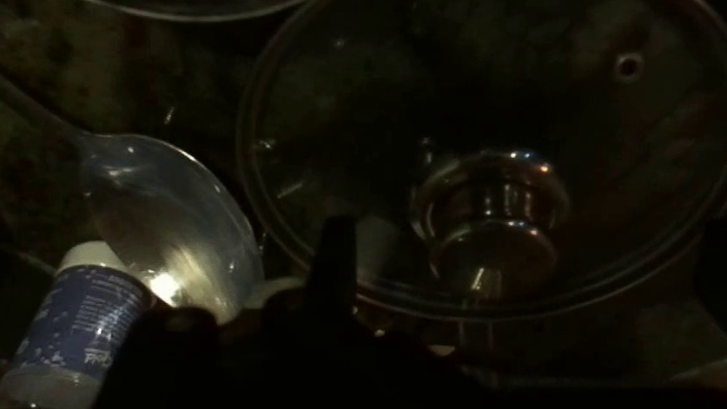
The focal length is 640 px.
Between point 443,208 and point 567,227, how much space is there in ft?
0.270

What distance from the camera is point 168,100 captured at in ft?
0.792

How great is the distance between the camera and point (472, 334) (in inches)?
13.61

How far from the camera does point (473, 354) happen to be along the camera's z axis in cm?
36.0

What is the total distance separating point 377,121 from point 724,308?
138 mm

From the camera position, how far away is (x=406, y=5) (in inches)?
8.12

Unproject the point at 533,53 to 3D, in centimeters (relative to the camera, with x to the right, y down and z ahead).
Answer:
(5.9, -5.2, 21.6)

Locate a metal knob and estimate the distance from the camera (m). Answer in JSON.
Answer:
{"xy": [492, 206], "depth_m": 0.214}

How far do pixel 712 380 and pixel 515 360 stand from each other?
0.378 feet

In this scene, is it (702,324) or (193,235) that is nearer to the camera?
(193,235)

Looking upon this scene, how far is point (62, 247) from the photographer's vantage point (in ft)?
1.003

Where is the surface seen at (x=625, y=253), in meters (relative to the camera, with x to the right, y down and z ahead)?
(0.121, 0.023, 0.289)

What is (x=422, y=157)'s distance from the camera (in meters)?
0.255

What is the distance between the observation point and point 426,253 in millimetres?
295

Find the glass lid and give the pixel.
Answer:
(451, 50)

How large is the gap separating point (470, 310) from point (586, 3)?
0.171 metres

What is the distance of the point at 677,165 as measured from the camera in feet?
0.817

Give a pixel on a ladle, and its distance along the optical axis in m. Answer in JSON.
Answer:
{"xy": [175, 223], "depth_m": 0.262}

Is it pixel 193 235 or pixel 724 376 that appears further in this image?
pixel 724 376

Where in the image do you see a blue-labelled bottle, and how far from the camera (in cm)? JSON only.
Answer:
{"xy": [78, 320], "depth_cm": 26.9}
